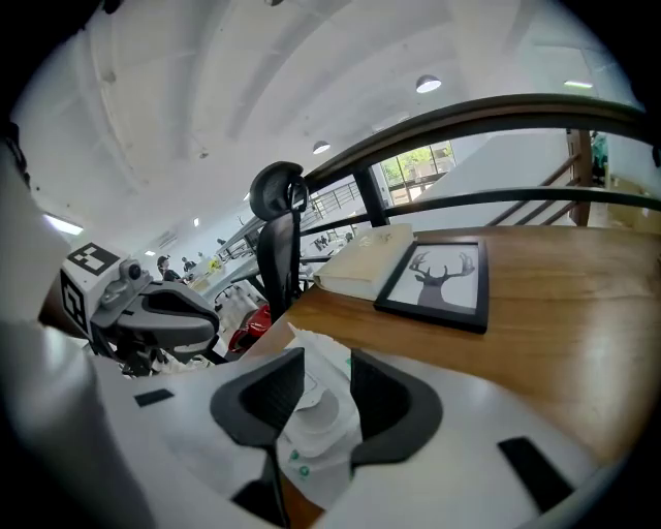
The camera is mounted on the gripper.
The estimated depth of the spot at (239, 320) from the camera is 205.7 centimeters.
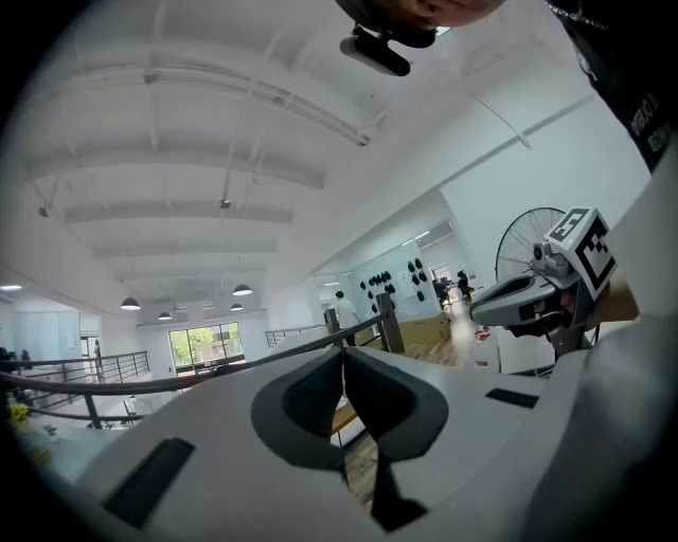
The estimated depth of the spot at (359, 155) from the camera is 218.9 centimeters.
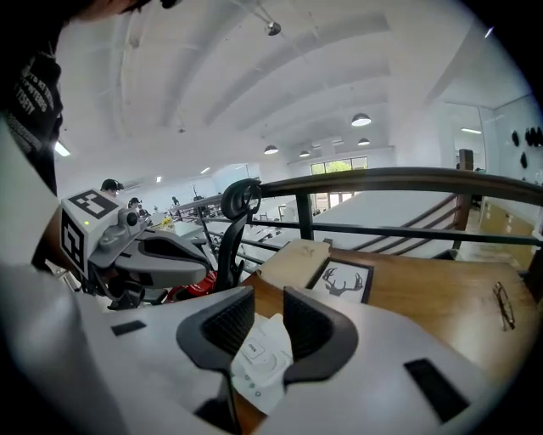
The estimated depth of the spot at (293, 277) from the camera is 31.8 centimeters.
